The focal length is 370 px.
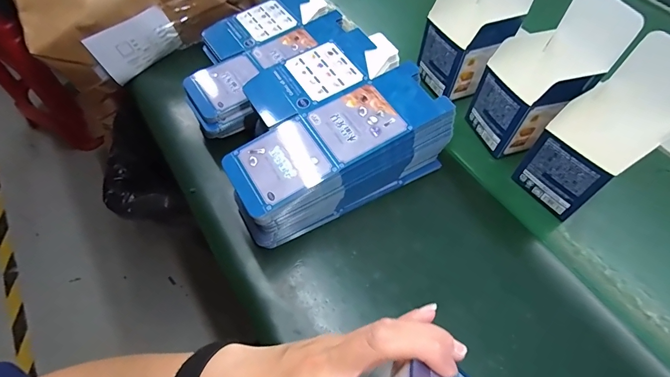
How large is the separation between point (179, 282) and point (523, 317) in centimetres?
99.4

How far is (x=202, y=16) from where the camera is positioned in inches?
21.30

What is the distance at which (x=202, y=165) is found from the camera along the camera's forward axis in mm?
490

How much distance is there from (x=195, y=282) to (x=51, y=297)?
0.43 meters

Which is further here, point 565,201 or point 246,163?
point 565,201

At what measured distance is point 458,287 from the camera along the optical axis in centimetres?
40.0

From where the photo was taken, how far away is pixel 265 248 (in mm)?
407

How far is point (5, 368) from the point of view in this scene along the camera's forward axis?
0.28 meters

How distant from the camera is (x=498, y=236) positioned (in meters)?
0.43

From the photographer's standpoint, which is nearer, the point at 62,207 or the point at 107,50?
the point at 107,50

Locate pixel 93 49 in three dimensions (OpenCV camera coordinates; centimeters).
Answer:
(-32.6, -18.7, 49.5)

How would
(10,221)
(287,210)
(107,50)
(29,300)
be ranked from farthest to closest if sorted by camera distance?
(10,221), (29,300), (107,50), (287,210)

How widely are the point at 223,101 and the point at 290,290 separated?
0.24 meters

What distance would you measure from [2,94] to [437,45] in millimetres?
1651

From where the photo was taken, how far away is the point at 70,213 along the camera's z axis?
123.4cm

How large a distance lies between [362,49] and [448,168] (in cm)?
18.6

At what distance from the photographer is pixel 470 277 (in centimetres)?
40.5

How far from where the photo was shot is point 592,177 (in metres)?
0.38

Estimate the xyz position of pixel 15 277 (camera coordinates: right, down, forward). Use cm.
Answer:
(-96.7, 26.9, 110.8)

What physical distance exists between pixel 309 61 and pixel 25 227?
4.214ft

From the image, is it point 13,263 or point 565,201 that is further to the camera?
point 13,263

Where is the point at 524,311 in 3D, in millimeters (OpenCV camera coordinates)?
(196, 127, 380)

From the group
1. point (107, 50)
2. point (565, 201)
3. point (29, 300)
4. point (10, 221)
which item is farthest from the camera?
point (10, 221)
